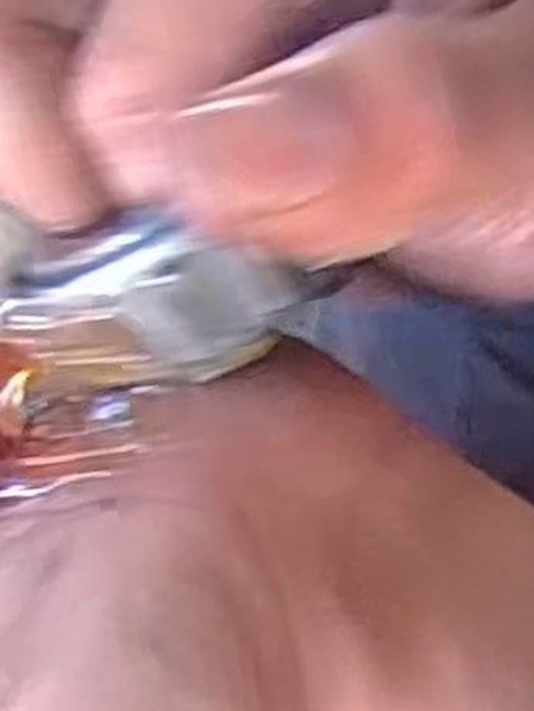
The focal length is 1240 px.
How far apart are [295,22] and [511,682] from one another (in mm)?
83

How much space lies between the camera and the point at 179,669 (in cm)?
12.9

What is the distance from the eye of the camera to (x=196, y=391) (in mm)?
158

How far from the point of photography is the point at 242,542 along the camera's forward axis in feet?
0.463

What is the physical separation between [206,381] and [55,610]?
3.6cm

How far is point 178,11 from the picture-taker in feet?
0.491

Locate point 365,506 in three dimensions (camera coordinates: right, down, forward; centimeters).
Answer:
(1.2, 1.8, 15.2)

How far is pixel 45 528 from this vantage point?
152mm

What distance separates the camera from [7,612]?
0.467 feet

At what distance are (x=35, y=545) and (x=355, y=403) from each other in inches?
1.81

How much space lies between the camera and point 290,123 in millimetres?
135

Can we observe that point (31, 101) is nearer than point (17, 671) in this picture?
No

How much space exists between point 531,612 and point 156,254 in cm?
6.4

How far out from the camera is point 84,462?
15.7 centimetres

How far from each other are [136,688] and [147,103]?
0.221 feet

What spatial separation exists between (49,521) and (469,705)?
5.4cm

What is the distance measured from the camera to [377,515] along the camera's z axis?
152 mm

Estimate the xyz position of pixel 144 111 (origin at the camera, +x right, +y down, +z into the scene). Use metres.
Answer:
(-0.015, -0.029, 0.148)

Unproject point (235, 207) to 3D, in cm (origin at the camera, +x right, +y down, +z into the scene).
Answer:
(-0.3, -1.6, 13.2)
